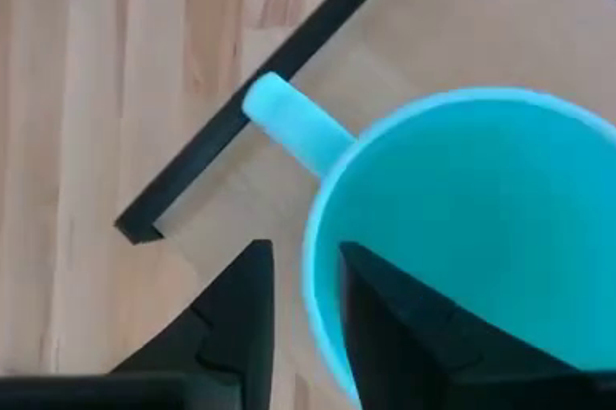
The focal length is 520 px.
**If the camera were pointing due south, would the handle be west or east of the teal mug?**
East

**Would a rightward sideways sweep of the gripper, in the camera's view, be the direction that could clip the teal mug?**
Yes

